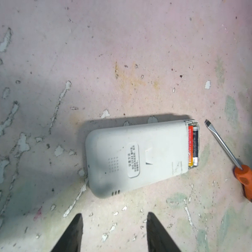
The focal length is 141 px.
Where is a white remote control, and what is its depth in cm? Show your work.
Pixel: (135, 157)
Edges: (140, 124), (147, 184)
Size in pixels = sqrt((147 - 140)**2 + (184 - 124)**2) = 60 px
Real size ~ 5.3 cm
Depth = focal length * real size / size in pixels = 141 * 5.3 / 60 = 12.5 cm
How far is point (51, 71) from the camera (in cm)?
10.6
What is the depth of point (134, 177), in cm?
12.7
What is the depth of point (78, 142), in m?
0.119
